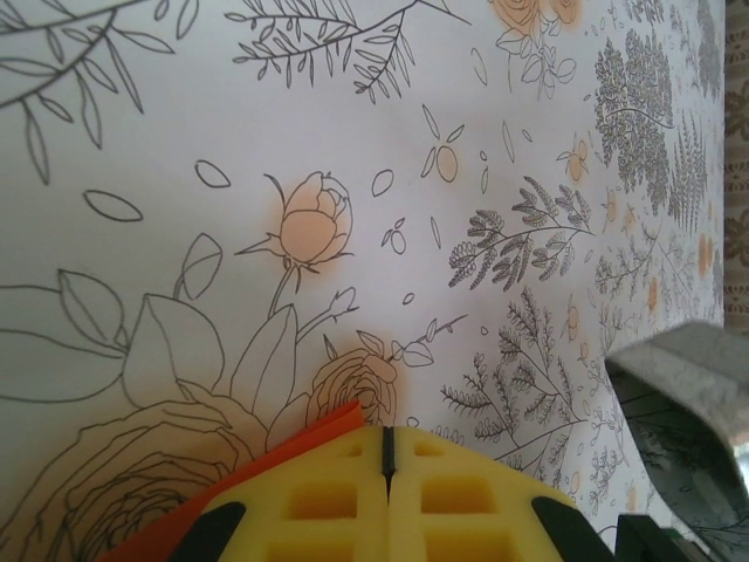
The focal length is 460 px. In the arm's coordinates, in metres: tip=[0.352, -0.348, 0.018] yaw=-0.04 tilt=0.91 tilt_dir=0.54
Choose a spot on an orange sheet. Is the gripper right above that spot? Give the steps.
Orange sheet: at (155, 543)
Going straight down, the gripper lands at: (365, 441)
Error right in the image ~ -0.044 m
Error up in the image ~ -0.004 m
Image right, in the arm's axes = (cos(yaw), sin(yaw)) = (cos(-0.04), sin(-0.04)) = (0.999, -0.040)
Image up, in the arm's axes = (-sin(yaw), cos(yaw)) = (0.040, 0.999)
Move = error right * image right + error up * image up = -0.044 * (0.999, -0.040) + (-0.004) * (0.040, 0.999) = (-0.044, -0.002) m
New position = tip + move = (0.352, -0.348) + (-0.044, -0.002) = (0.308, -0.350) m
Length of the move = sqrt((-0.044)**2 + (-0.002)**2) = 0.044 m
Lined up (within 0.02 m)? 0.044 >= 0.02, so no
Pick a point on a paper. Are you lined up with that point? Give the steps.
Paper: at (282, 211)
Going straight down, the gripper lands at: (365, 441)
Error right in the image ~ -0.021 m
Error up in the image ~ 0.047 m
Image right, in the arm's axes = (cos(yaw), sin(yaw)) = (cos(-0.04), sin(-0.04)) = (0.999, -0.040)
Image up, in the arm's axes = (-sin(yaw), cos(yaw)) = (0.040, 0.999)
Move = error right * image right + error up * image up = -0.021 * (0.999, -0.040) + 0.047 * (0.040, 0.999) = (-0.019, 0.048) m
New position = tip + move = (0.352, -0.348) + (-0.019, 0.048) = (0.333, -0.300) m
Length of the move = sqrt((-0.019)**2 + 0.048**2) = 0.052 m
Lined up (within 0.02 m)? 0.052 >= 0.02, so no
